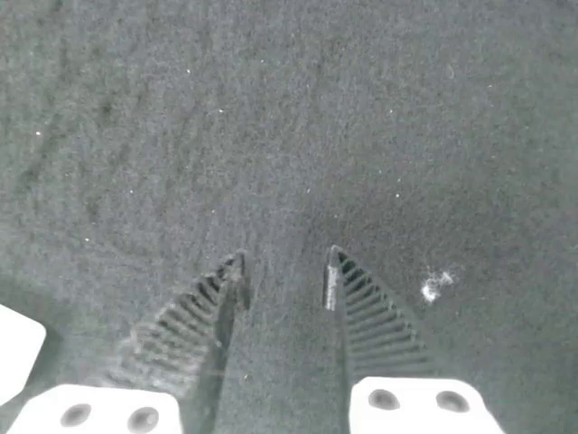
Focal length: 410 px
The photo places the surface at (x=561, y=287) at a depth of 6 inches.
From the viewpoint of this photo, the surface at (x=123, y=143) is 6 inches away.
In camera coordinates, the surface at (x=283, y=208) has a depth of 6 inches.
